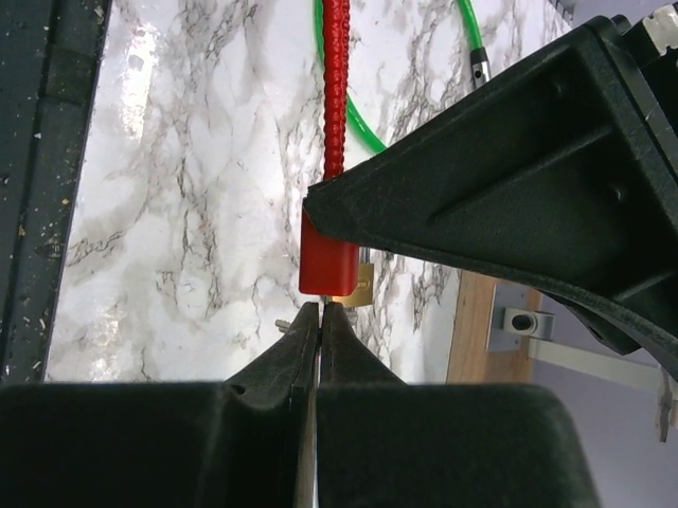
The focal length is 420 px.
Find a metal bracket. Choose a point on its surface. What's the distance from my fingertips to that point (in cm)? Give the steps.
Where the fingertips would meet: pixel (324, 311), depth ≈ 14.9 cm
Metal bracket: pixel (512, 323), depth ≈ 59.3 cm
Ahead = object depth - fingertip depth = 59.3 - 14.9 = 44.4 cm
Right of the fingertips ≈ 25.0 cm
Down from the fingertips ≈ 7.6 cm
Straight-line distance = sqrt(ahead^2 + right^2 + down^2) = sqrt(44.4^2 + 25.0^2 + 7.6^2) = 51.5 cm
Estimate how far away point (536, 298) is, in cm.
68.9
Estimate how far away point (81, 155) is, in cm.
28.5
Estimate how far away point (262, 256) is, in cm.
37.7
